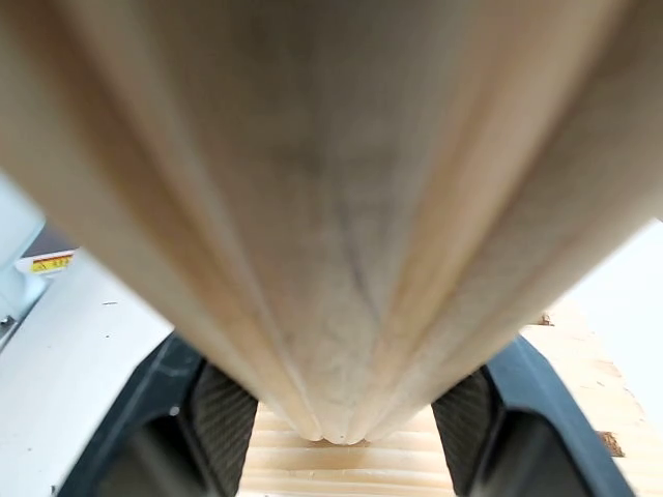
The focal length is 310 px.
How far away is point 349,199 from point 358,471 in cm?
9.7

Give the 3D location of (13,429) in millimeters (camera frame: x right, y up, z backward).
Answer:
(-176, -93, -167)

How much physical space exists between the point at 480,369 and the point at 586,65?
1.98 inches

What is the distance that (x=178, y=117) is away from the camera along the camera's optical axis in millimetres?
33

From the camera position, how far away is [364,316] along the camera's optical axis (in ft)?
0.178

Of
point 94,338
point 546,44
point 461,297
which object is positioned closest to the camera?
point 546,44

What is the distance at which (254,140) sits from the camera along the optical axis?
0.034 m

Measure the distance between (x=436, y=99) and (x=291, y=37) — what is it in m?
0.015

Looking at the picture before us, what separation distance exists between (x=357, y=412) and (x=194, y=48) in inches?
2.93

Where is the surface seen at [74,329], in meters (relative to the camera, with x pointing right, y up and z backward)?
(-0.181, -0.050, -0.215)

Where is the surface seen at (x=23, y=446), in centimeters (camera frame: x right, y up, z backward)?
(-16.5, -9.9, -16.1)

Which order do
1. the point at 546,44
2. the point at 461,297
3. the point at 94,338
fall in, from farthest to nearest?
the point at 94,338 → the point at 461,297 → the point at 546,44

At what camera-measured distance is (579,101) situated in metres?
0.031

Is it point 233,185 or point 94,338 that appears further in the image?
point 94,338

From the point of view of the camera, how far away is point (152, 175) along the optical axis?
37mm

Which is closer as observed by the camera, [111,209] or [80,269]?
[111,209]

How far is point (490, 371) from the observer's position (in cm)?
5.7

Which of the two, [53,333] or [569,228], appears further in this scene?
[53,333]

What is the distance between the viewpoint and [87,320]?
221mm

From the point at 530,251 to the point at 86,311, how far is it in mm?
280

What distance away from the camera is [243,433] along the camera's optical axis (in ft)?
0.238

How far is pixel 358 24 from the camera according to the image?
0.029 m
